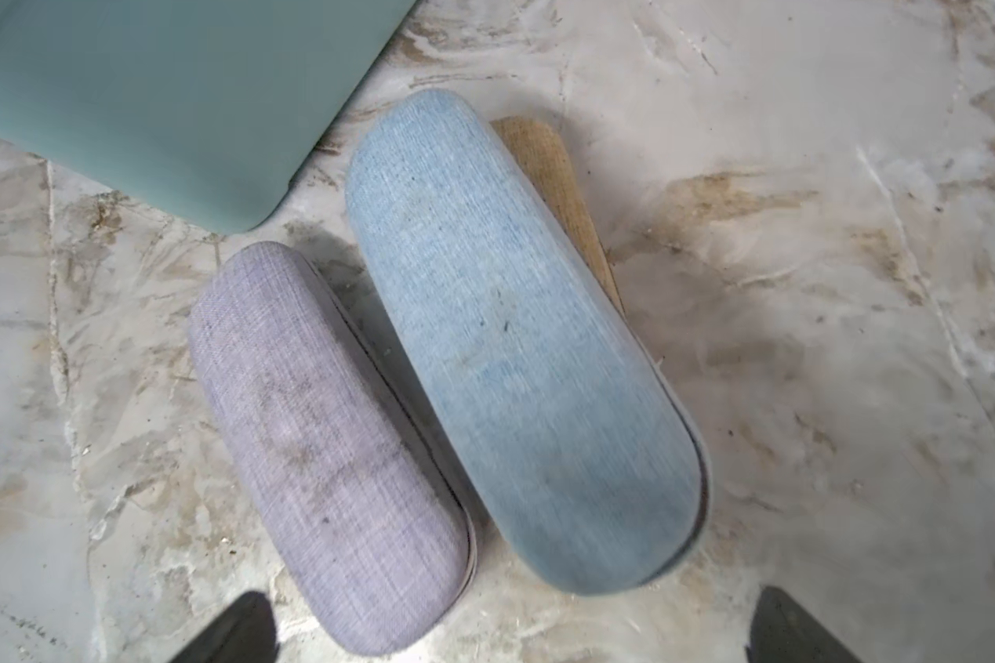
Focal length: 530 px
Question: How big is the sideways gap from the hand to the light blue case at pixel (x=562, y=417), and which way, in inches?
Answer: Around 0.5 in right.

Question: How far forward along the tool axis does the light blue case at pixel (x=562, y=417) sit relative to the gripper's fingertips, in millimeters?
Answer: Estimated 51 mm.

